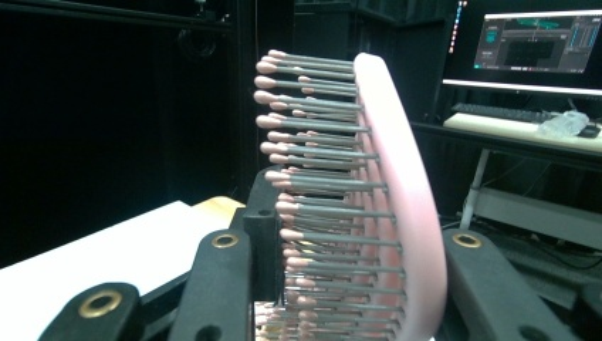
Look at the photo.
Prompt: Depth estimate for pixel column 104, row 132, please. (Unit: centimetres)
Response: About 106.5 centimetres

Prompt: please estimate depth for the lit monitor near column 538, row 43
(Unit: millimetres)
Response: About 1172 millimetres

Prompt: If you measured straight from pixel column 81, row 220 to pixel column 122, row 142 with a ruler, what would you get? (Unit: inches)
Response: About 12.2 inches

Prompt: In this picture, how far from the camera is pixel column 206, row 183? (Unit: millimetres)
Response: About 1461 millimetres

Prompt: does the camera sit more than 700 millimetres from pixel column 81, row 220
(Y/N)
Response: Y

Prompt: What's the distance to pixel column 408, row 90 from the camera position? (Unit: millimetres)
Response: About 1583 millimetres

